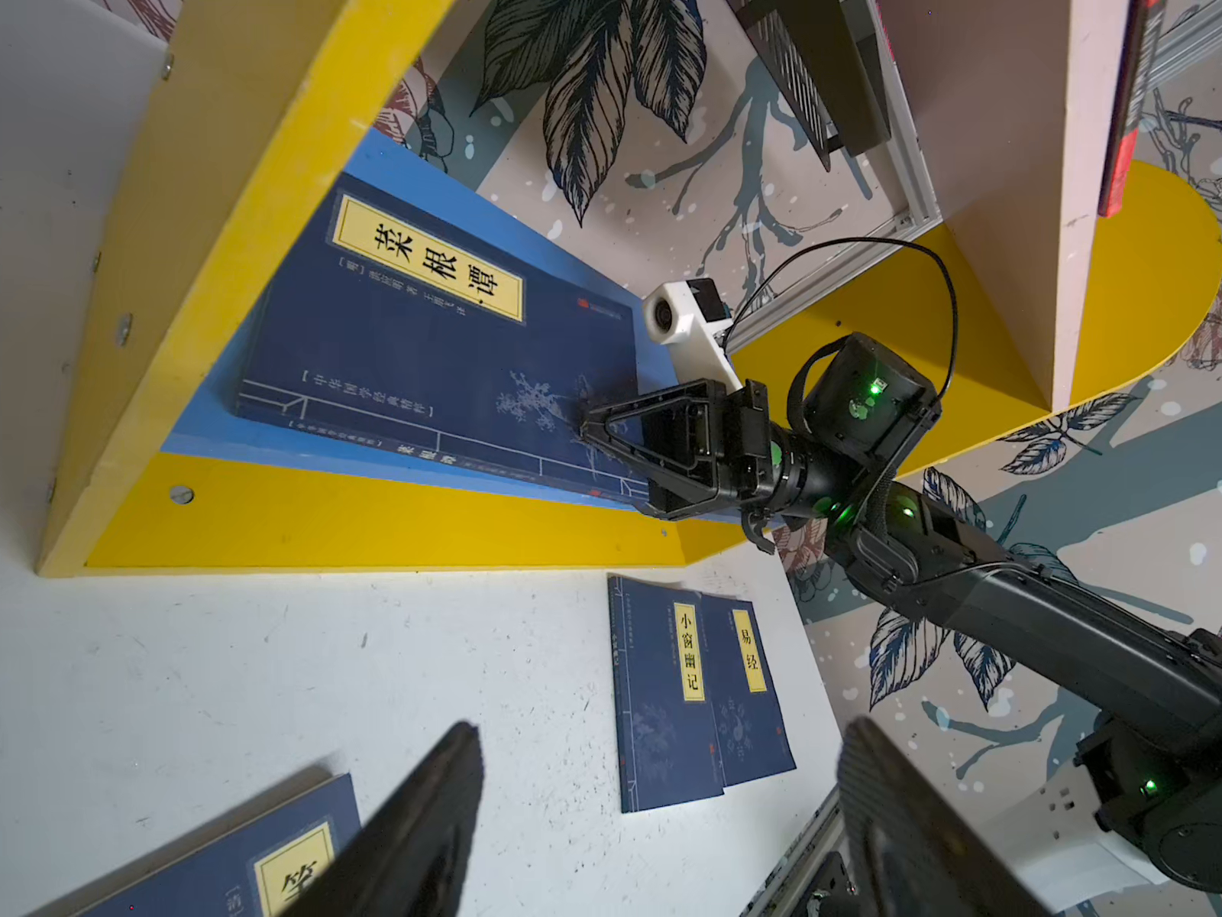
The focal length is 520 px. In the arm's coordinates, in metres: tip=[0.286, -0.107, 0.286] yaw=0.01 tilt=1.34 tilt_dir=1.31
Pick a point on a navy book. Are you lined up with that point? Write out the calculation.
Navy book: at (425, 348)
Where the gripper would land if it went straight down: (190, 873)
Error right in the image ≈ -0.036 m, after correcting for the viewing angle (in raw pixels, the point is right of the landing spot)
Error up in the image ≈ 0.175 m
Image right, in the arm's axes = (cos(yaw), sin(yaw)) = (cos(0.01), sin(0.01)) = (1.000, 0.010)
Image up, in the arm's axes = (-sin(yaw), cos(yaw)) = (-0.010, 1.000)
Move = error right × image right + error up × image up = -0.036 × (1.000, 0.010) + 0.175 × (-0.010, 1.000) = (-0.038, 0.175) m
Goal = tip + move = (0.286, -0.107) + (-0.038, 0.175) = (0.248, 0.068) m
Length of the move = √((-0.038)² + 0.175²) = 0.179 m
Lined up (within 0.02 m)? 0.179 ≥ 0.02, so no
